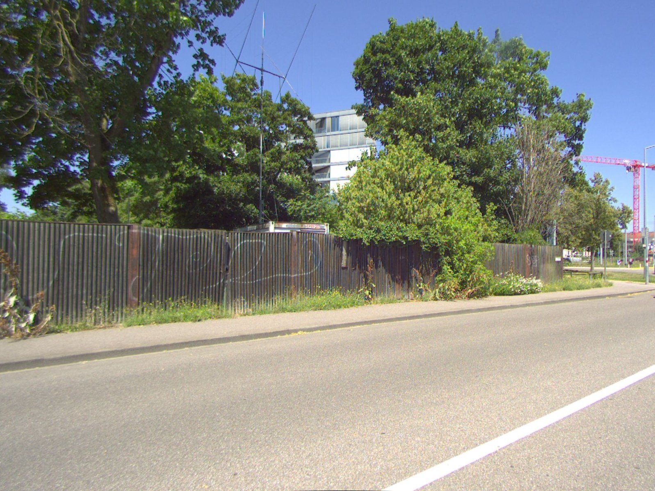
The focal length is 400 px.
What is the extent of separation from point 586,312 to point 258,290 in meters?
8.82

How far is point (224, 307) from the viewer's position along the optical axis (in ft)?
32.5

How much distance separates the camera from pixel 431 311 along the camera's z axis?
10605 mm

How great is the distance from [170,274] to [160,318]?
0.98 m

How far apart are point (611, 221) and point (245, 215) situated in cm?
3059

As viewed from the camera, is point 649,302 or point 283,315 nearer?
point 283,315

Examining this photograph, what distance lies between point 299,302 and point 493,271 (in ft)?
28.2

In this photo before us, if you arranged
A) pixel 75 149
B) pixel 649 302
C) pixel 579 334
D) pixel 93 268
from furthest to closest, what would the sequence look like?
1. pixel 75 149
2. pixel 649 302
3. pixel 93 268
4. pixel 579 334

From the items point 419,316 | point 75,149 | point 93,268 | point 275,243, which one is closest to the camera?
point 93,268

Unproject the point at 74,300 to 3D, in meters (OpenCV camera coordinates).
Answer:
(-5.07, 1.05, 8.32)

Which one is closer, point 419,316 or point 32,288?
point 32,288

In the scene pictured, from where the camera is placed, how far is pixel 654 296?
15048 mm

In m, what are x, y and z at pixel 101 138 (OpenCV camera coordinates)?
(-9.03, -4.10, 16.53)

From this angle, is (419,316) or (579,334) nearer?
(579,334)

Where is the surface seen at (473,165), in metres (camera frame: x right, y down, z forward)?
(7.42, -3.89, 20.22)

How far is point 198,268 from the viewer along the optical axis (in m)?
9.58

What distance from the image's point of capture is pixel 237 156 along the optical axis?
28236 millimetres

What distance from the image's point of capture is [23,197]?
18.1 meters

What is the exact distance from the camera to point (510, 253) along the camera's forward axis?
17349 mm

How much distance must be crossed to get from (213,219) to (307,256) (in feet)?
77.4

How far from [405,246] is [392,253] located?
24.8 inches

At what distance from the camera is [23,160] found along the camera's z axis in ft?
46.0

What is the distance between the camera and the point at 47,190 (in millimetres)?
18446
